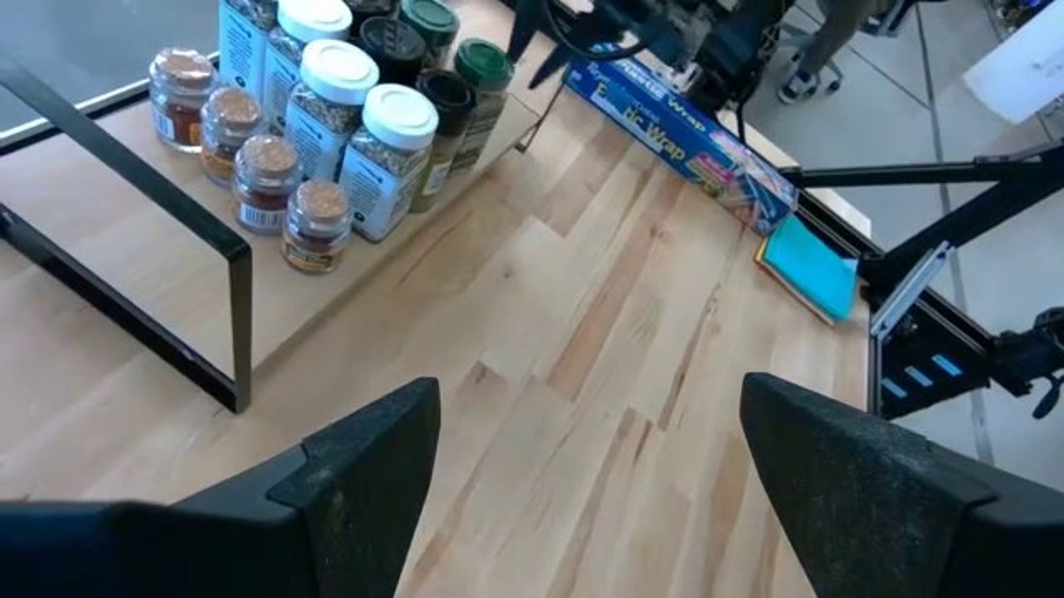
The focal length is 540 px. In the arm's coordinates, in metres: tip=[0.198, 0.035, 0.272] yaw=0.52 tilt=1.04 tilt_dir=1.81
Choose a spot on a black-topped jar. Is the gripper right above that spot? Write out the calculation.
Black-topped jar: at (444, 88)
Going straight down, the gripper lands at: (353, 592)
Gap right in the picture ≈ -0.020 m, after correcting for the viewing angle (in raw pixels, the point is right of the landing spot)
Gap up in the picture ≈ 0.282 m
Picture right, in the arm's axes = (cos(yaw), sin(yaw)) = (cos(0.52), sin(0.52)) = (0.868, 0.497)
Picture up, in the arm's axes = (-sin(yaw), cos(yaw)) = (-0.497, 0.868)
Move = gap right * picture right + gap up * picture up = -0.020 * (0.868, 0.497) + 0.282 * (-0.497, 0.868) = (-0.158, 0.235) m
Goal = tip + move = (0.198, 0.035) + (-0.158, 0.235) = (0.040, 0.270) m
Length of the move = sqrt((-0.158)^2 + 0.235^2) = 0.283 m
Lined up (within 0.02 m)? 0.283 >= 0.02, so no
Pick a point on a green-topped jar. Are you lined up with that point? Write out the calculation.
Green-topped jar: at (482, 63)
Going straight down, the gripper lands at: (353, 592)
Gap right in the picture ≈ 0.003 m
Gap up in the picture ≈ 0.322 m
Picture right, in the arm's axes = (cos(yaw), sin(yaw)) = (cos(0.52), sin(0.52)) = (0.868, 0.497)
Picture up, in the arm's axes = (-sin(yaw), cos(yaw)) = (-0.497, 0.868)
Move = gap right * picture right + gap up * picture up = 0.003 * (0.868, 0.497) + 0.322 * (-0.497, 0.868) = (-0.157, 0.281) m
Goal = tip + move = (0.198, 0.035) + (-0.157, 0.281) = (0.041, 0.316) m
Length of the move = sqrt((-0.157)^2 + 0.281^2) = 0.322 m
Lined up (within 0.02 m)? 0.322 >= 0.02, so no
